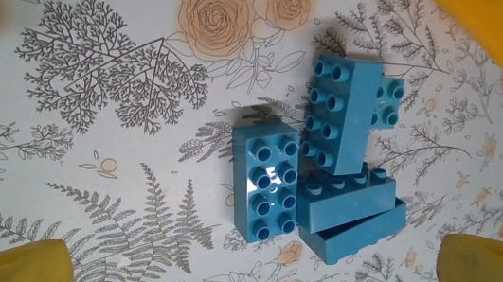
Along the camera's viewing axis, the taller blue brick located at (x=265, y=149) is eight inches out.
